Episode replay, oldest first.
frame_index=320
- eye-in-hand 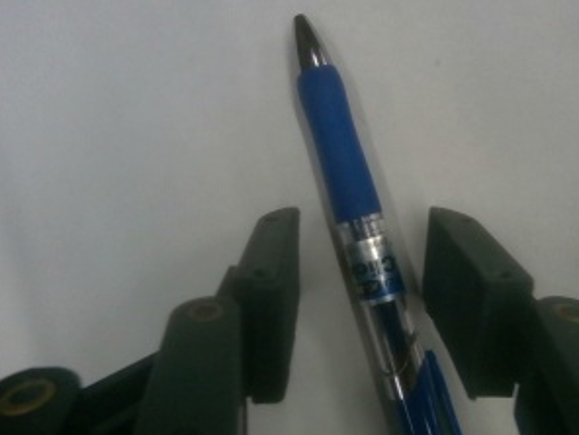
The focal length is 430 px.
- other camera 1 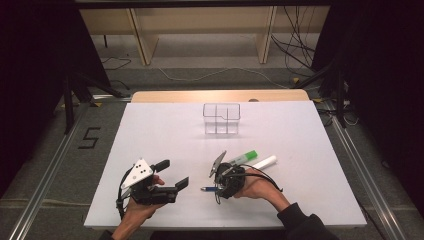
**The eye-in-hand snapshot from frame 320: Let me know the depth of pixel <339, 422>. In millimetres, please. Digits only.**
107

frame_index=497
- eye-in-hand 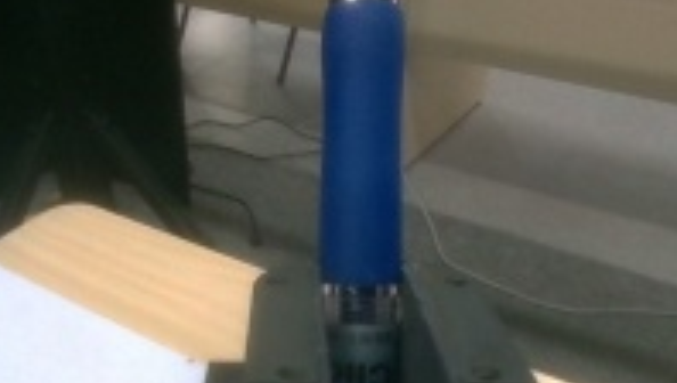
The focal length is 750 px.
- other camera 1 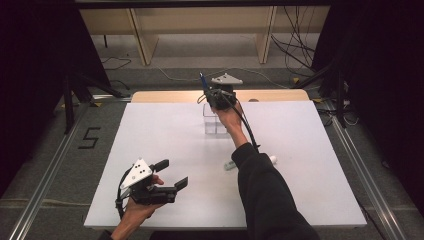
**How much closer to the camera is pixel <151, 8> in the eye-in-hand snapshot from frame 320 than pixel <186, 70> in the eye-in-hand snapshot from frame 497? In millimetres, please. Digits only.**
2194

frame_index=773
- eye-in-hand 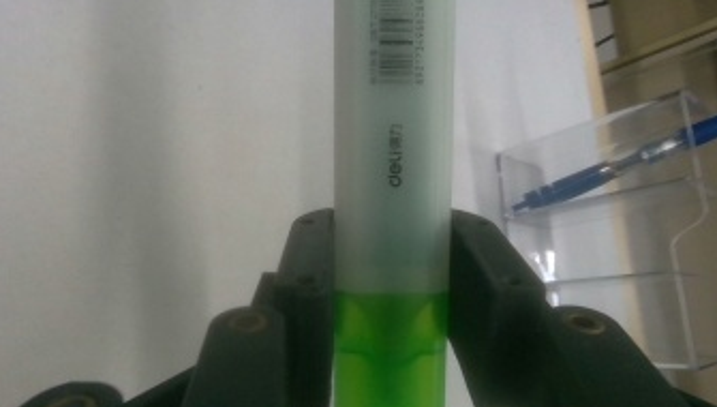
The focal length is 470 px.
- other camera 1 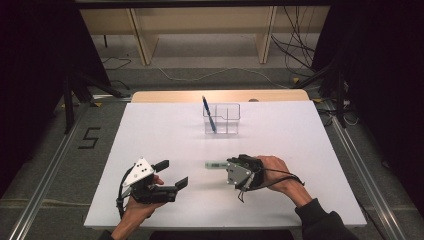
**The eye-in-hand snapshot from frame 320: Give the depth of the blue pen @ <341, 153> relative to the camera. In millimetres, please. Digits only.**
102

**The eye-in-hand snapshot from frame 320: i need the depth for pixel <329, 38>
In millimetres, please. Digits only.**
114

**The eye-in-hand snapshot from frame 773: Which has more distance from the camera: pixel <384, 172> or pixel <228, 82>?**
pixel <228, 82>

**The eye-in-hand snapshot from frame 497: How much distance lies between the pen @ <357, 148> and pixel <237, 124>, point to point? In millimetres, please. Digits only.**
1941

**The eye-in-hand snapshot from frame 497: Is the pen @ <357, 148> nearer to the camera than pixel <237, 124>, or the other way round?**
pen @ <357, 148>

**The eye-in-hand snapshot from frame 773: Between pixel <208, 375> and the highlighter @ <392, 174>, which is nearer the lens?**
pixel <208, 375>

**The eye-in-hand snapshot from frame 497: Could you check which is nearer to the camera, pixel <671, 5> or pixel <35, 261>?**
pixel <35, 261>

